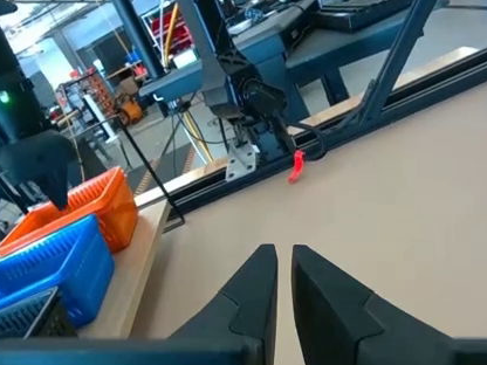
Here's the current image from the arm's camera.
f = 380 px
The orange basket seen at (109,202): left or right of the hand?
left
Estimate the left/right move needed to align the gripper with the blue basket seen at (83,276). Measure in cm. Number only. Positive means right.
-17.1
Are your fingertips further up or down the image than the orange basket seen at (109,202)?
down
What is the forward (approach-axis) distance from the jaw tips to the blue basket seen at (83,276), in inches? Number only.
8.6
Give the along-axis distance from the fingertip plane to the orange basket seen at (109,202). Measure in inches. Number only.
12.7
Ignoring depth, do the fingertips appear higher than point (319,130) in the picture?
no
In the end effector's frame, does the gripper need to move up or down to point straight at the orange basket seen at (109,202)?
down
